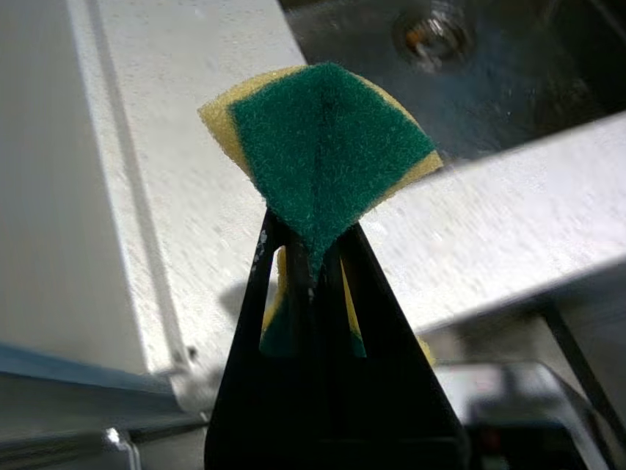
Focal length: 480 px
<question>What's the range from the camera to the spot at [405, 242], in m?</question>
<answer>Close to 0.322 meters.</answer>
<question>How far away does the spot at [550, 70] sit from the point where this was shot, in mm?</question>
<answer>Somewhere near 653 millimeters.</answer>
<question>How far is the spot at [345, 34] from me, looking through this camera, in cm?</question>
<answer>The camera is 69.2 centimeters from the spot at [345, 34].</answer>
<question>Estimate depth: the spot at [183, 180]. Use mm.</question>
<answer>334 millimeters, roughly.</answer>
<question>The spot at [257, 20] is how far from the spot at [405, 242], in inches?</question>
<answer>Approximately 8.9 inches.</answer>
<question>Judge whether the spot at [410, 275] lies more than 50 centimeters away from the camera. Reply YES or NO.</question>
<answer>NO</answer>
